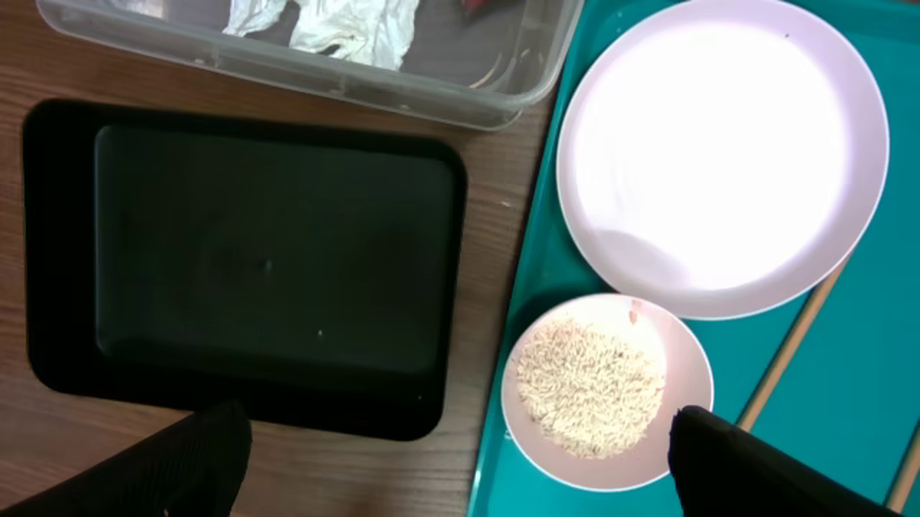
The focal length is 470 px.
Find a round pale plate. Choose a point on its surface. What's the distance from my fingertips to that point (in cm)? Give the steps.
Where the fingertips would meet: pixel (456, 425), depth ≈ 9.5 cm
Round pale plate: pixel (723, 158), depth ≈ 28.7 cm
Forward = object depth - fingertip depth = 28.7 - 9.5 = 19.2 cm
Right of the fingertips ≈ 16.3 cm
Down from the fingertips ≈ -9.7 cm
Straight-line distance = √(forward² + right² + down²) = √(19.2² + 16.3² + (-9.7)²) = 27.0 cm
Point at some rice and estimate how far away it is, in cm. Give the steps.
Location: (590, 368)
Opposite edges: (518, 386), (662, 392)
Apparent size = √((662 - 518)² + (392 - 386)²) = 144 px
Physical size ≈ 9.2 cm
Distance from the camera = focal length · physical size / apparent size = 470 · 9.2 / 144 = 30.0 cm
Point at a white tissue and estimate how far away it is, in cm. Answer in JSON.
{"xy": [360, 29], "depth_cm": 27.4}
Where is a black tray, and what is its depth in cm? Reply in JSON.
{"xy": [245, 241], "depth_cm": 31.8}
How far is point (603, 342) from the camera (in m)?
0.302
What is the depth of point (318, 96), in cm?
30.1
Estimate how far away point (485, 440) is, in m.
0.317
